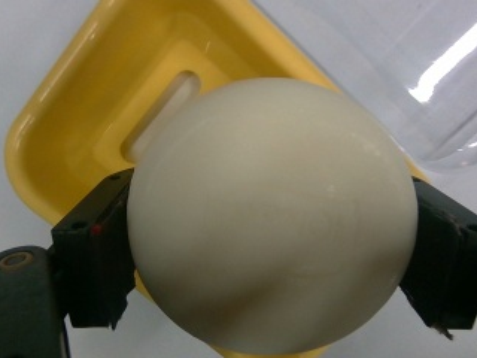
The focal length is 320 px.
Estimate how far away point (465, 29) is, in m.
0.122
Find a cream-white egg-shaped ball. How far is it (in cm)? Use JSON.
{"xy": [272, 217], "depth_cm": 6.5}
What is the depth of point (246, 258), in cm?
6.7
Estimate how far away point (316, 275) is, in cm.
6.8
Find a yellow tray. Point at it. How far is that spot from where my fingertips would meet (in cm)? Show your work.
Where the fingertips would meet: pixel (257, 200), depth: about 11.4 cm
Yellow tray: pixel (85, 96), depth: about 10.8 cm
Ahead = object depth - fingertip depth = 10.8 - 11.4 = -0.6 cm
Right of the fingertips: about -5.8 cm
Down from the fingertips: about -3.5 cm
Straight-line distance = sqrt(ahead^2 + right^2 + down^2) = sqrt((-0.6)^2 + (-5.8)^2 + (-3.5)^2) = 6.8 cm
